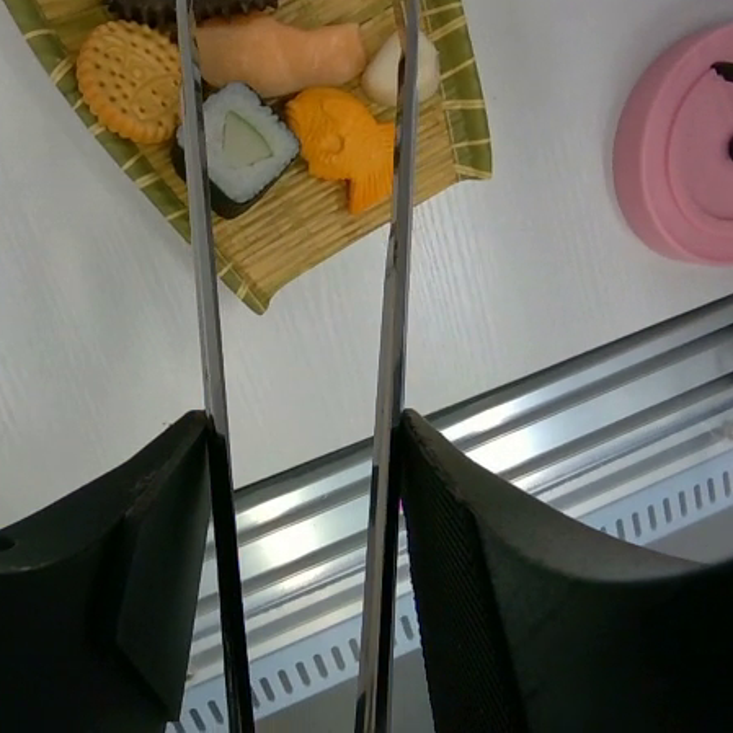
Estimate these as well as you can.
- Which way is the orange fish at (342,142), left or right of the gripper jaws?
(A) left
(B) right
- (B)
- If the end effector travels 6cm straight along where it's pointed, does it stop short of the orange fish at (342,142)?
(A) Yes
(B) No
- (A)
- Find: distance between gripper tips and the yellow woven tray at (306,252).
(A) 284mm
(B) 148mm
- (B)
